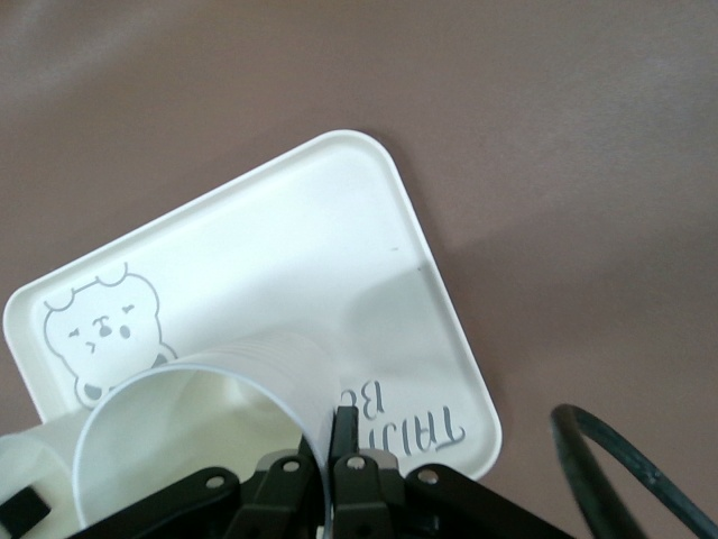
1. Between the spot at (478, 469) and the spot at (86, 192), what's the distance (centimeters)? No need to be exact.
32 cm.
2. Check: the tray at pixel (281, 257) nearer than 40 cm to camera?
Yes.
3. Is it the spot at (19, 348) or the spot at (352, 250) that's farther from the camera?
The spot at (19, 348).
